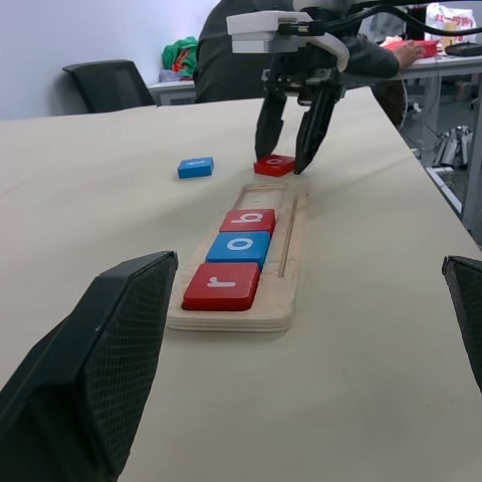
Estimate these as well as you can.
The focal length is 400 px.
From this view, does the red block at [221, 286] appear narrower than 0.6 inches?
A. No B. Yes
A
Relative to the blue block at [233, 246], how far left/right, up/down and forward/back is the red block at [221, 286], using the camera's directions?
Left: 0.1 inches, then down: 0.7 inches, then back: 1.3 inches
